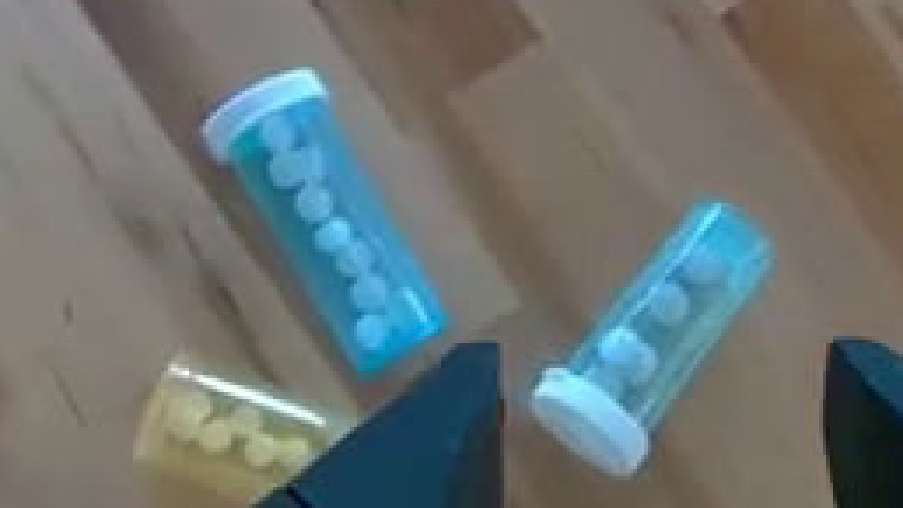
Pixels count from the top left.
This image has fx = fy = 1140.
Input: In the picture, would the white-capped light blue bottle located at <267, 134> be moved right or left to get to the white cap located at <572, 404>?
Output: right
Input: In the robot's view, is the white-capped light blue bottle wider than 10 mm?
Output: yes
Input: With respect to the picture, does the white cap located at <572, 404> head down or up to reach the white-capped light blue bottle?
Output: up
